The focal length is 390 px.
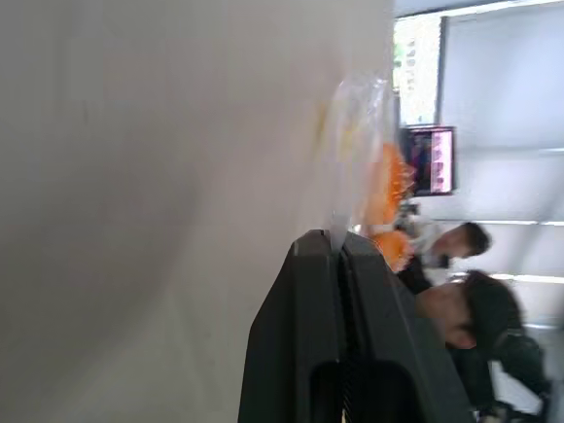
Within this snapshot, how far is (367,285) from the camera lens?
0.069 metres

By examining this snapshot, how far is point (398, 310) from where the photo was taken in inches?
2.54

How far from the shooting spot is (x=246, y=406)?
5.7 cm

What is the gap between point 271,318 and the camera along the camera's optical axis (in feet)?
0.219

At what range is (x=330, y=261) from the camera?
0.259 feet

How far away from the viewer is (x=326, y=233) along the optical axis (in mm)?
91

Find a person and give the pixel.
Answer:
(475,306)

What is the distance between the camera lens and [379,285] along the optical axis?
6.9 centimetres

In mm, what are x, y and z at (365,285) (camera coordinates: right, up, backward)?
(15, -13, -69)

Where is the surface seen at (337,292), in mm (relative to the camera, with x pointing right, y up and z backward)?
(11, -15, -73)

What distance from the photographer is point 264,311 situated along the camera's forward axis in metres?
0.069
